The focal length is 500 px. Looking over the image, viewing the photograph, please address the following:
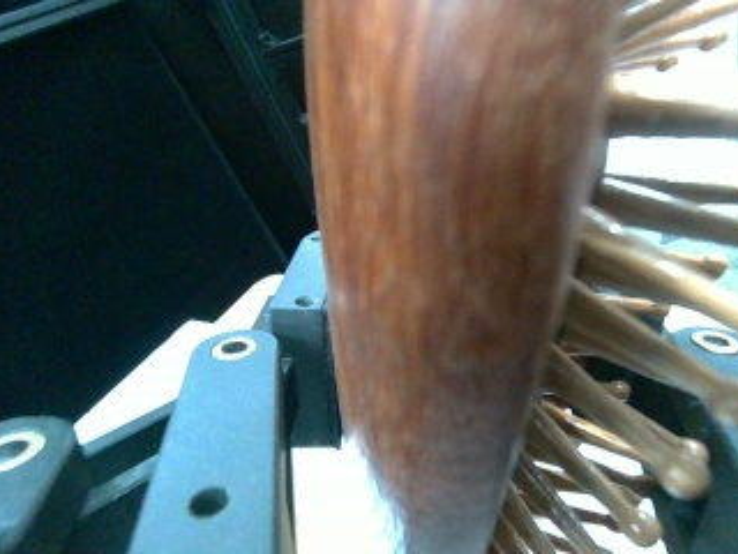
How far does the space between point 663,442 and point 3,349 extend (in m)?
1.235

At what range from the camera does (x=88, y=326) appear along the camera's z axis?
1120 millimetres

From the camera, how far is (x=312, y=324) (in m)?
0.090

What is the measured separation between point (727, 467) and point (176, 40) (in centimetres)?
133.0

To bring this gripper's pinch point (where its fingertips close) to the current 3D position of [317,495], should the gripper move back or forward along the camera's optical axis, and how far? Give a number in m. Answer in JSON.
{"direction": "forward", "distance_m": 0.185}

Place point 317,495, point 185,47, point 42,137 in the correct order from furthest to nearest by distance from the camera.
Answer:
point 185,47 → point 42,137 → point 317,495

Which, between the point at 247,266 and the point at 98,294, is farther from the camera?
the point at 247,266

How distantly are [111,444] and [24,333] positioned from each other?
1.178 meters

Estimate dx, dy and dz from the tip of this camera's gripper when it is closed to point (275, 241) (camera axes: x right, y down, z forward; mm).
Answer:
(-274, -106, 1312)

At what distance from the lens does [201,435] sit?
0.062 metres

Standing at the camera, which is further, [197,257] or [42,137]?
[197,257]

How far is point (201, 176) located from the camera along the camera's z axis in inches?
49.29

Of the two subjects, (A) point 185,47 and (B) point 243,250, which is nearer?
(A) point 185,47

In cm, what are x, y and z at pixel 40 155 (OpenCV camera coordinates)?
(-63.2, -23.4, 101.7)

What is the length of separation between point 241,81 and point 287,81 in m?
0.112

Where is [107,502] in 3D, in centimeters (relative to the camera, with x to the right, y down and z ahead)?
(-3.3, 2.8, 6.6)

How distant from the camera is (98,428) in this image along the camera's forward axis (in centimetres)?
44.6

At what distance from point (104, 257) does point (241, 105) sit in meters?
0.487

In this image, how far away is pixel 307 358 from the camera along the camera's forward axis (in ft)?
0.299

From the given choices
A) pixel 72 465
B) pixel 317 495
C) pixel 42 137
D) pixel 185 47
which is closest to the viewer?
pixel 72 465

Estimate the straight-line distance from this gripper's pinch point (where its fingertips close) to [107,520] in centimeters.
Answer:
7.3

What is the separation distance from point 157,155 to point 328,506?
107.0 cm

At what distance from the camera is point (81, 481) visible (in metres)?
0.066

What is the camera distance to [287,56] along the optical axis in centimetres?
123.1

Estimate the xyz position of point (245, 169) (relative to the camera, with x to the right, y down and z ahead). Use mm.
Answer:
(-316, -279, 1330)

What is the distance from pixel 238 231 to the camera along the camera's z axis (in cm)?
133.8

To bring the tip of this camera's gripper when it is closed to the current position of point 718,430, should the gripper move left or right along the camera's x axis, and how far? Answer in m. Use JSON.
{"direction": "right", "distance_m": 0.026}
